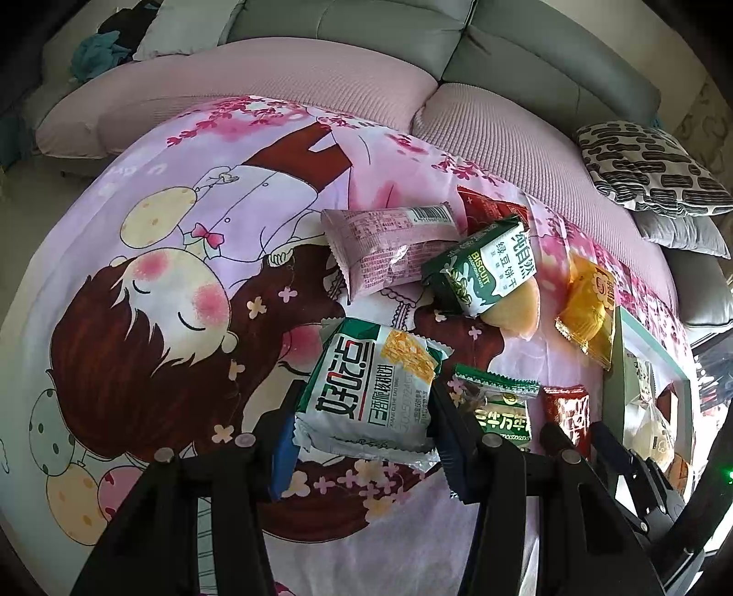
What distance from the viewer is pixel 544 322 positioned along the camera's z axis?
0.672 ft

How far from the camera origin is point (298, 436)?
0.318ft

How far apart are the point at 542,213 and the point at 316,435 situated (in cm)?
34.9

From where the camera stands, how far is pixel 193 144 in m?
0.20

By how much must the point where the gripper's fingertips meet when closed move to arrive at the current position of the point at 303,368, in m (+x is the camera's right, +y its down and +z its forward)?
(-0.034, -0.005, 0.022)

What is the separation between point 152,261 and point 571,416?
1.035ft

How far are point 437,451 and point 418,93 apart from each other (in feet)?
2.10

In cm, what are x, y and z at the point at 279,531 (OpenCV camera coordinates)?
(-4.4, 11.1, 10.9)

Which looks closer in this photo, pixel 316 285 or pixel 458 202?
pixel 316 285

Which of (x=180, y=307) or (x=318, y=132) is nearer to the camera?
(x=180, y=307)

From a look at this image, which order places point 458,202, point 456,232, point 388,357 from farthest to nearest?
point 458,202 > point 456,232 > point 388,357

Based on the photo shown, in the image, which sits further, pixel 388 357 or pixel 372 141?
pixel 372 141

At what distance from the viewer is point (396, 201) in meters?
0.22

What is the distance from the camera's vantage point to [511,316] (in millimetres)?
172

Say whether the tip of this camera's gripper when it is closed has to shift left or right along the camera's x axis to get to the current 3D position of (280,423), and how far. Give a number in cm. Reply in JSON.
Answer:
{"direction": "left", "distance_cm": 2.8}

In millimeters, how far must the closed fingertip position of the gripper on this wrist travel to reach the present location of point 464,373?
66

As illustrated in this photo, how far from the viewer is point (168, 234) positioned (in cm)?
15.5

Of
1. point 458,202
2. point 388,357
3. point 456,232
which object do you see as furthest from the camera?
point 458,202

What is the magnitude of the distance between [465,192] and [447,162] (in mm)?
110

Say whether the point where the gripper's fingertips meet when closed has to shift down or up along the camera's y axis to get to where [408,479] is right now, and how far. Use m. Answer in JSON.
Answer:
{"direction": "down", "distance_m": 0.056}

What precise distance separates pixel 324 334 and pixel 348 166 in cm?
16.3

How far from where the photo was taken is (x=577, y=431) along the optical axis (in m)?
0.15

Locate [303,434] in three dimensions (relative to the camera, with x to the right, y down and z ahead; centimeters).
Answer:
(-2.3, 4.5, 9.8)

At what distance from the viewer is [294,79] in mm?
342

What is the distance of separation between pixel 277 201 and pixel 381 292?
100 millimetres

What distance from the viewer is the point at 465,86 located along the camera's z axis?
0.56 m

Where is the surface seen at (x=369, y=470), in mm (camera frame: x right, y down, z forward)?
(2, 83, 135)
